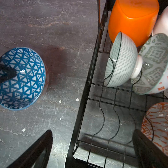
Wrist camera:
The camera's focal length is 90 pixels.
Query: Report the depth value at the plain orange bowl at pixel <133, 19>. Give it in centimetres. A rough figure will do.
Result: about 18 centimetres
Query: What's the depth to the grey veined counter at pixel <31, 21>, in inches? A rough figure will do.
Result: about 15 inches
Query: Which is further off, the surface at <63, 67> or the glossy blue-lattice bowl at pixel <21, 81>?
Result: the surface at <63, 67>
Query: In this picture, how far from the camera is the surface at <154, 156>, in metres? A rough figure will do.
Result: about 0.06 metres
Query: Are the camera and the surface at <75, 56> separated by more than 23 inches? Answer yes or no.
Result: no
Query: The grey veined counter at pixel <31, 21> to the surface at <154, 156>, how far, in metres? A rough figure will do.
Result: about 0.48 metres
